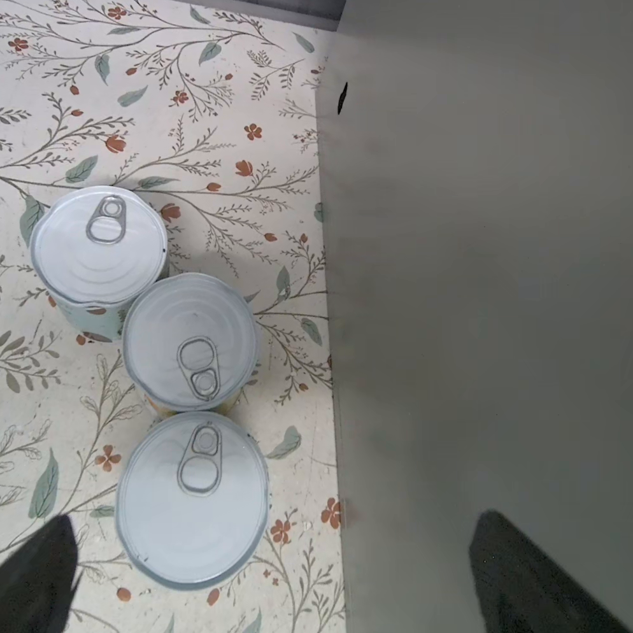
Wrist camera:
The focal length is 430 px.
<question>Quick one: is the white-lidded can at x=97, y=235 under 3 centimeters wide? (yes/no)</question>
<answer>no</answer>
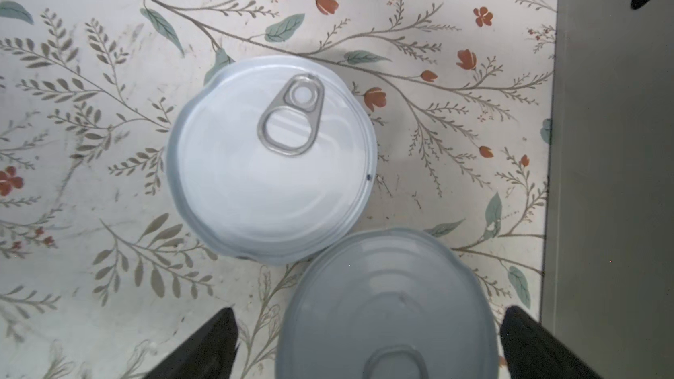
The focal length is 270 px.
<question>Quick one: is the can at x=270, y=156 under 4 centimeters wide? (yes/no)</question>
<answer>no</answer>
